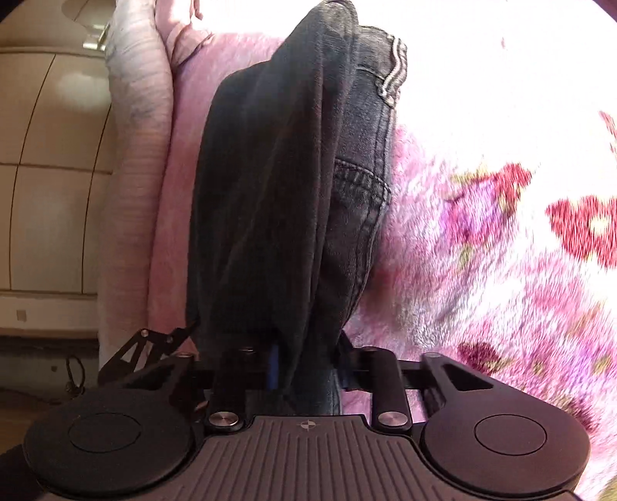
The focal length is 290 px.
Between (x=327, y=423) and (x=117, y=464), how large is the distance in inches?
1.85

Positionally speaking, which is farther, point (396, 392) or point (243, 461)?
point (396, 392)

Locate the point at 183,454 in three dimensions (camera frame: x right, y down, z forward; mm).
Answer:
(-25, 36, 44)

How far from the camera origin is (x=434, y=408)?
0.223 feet

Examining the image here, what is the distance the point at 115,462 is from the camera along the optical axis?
0.037m

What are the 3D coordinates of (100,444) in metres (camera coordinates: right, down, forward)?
(-0.045, 0.038, 0.040)

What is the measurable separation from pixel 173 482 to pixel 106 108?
221.6cm

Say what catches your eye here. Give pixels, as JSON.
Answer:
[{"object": "blanket", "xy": [501, 251]}]

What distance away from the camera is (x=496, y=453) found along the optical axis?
1.61 inches

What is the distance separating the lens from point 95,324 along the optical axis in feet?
5.846

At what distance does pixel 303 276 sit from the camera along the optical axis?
111mm

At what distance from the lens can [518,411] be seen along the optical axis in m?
0.051

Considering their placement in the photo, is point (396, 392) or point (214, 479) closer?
point (214, 479)

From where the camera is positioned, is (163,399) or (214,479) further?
(163,399)

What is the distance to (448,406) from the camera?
59mm

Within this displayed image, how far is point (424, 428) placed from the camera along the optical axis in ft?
0.175
